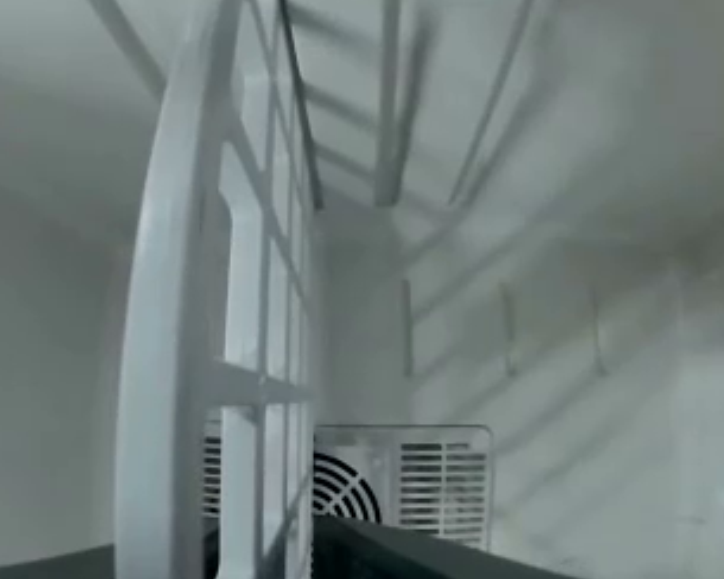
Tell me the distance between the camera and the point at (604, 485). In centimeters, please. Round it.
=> roughly 18 centimeters
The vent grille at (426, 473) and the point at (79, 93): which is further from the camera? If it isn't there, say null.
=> the vent grille at (426, 473)
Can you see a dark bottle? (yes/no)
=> no
